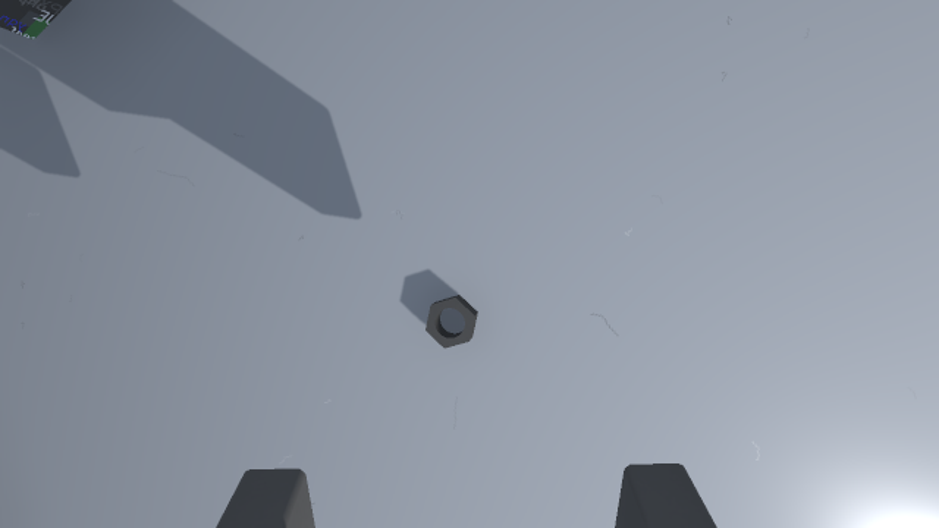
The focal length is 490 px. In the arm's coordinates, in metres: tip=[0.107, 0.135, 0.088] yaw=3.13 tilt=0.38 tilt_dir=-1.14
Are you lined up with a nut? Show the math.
Nut: pixel (439, 329)
Spot straight below the gripper: (499, 391)
Gap right in the picture ≈ -0.017 m
Gap up in the picture ≈ 0.019 m
Picture right, in the arm's axes = (cos(yaw), sin(yaw)) = (cos(3.13), sin(3.13)) = (-1.000, 0.012)
Picture up, in the arm's axes = (-sin(yaw), cos(yaw)) = (-0.012, -1.000)
Move = gap right · picture right + gap up · picture up = -0.017 · (-1.000, 0.012) + 0.019 · (-0.012, -1.000) = (0.017, -0.019) m
New position = tip + move = (0.107, 0.135) + (0.017, -0.019) = (0.124, 0.116) m
Length of the move = √(0.017² + (-0.019)²) = 0.025 m
Lined up (within 0.02 m)? 0.025 ≥ 0.02, so no
